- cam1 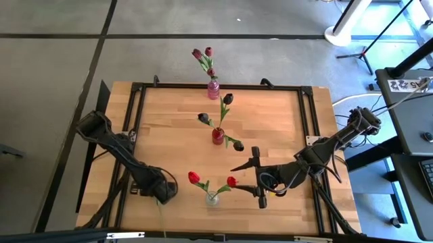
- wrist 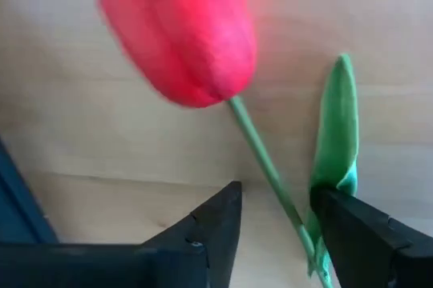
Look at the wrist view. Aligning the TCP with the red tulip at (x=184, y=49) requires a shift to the left.
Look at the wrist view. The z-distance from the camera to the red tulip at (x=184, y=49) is 7 centimetres.
